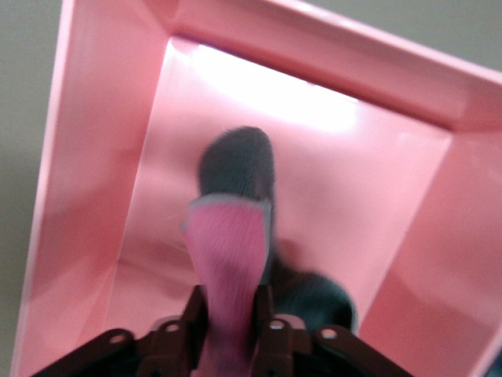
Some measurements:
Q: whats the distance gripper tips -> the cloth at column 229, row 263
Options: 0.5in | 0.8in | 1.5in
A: 1.5in
